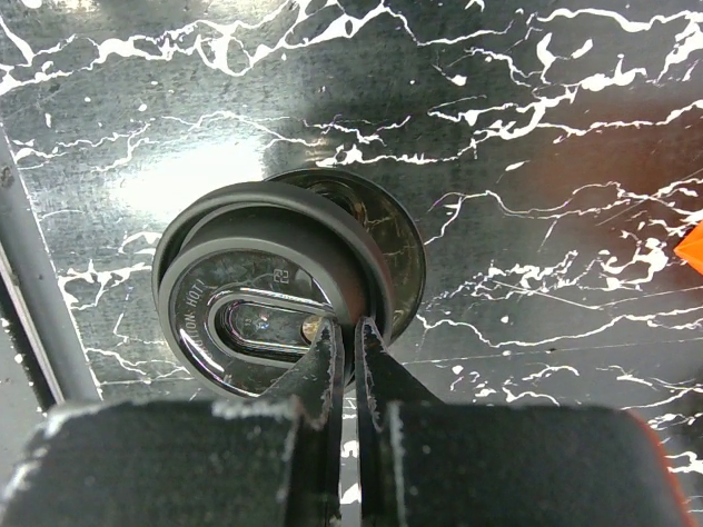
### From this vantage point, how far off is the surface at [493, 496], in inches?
1.2 in.

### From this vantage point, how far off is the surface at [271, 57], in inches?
9.2 in.

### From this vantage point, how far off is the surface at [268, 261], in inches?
5.3 in.

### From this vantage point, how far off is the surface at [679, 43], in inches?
9.2 in.

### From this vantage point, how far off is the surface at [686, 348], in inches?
12.0 in.

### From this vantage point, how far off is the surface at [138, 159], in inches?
9.9 in.

